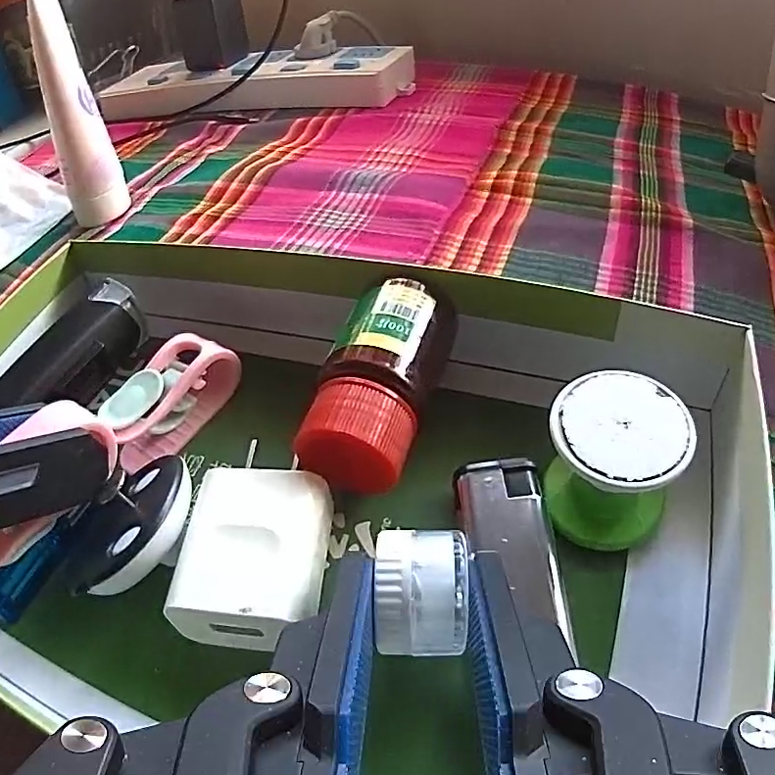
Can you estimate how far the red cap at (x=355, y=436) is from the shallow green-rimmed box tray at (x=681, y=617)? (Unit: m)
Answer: roughly 0.090 m
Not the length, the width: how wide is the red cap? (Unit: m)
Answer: roughly 0.026 m
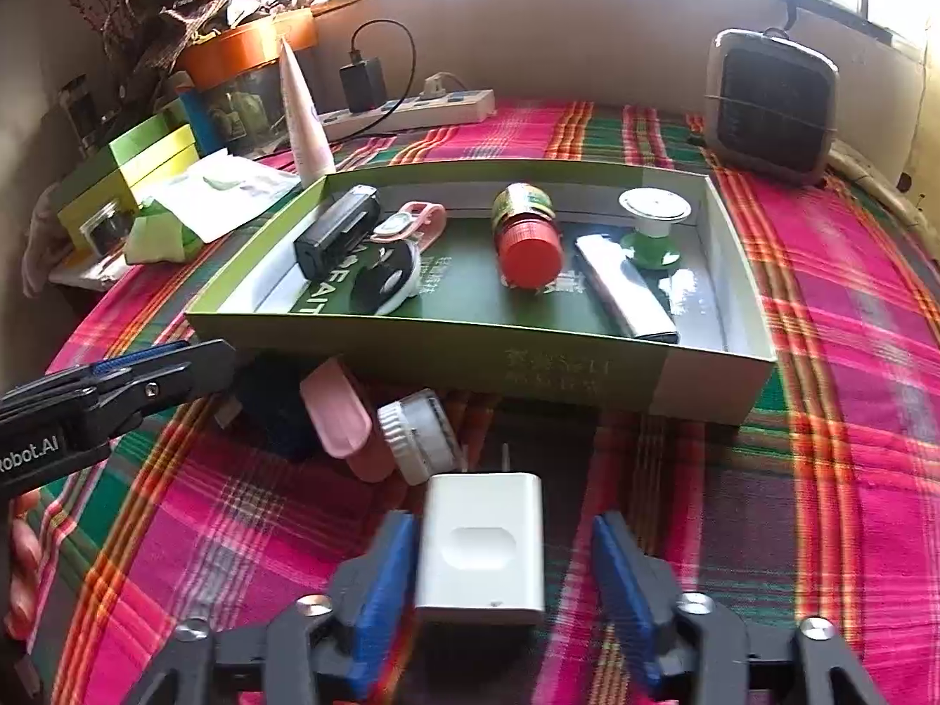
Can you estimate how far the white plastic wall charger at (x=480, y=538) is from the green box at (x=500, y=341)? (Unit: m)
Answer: roughly 0.061 m
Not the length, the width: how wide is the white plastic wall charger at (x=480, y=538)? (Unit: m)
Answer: roughly 0.032 m
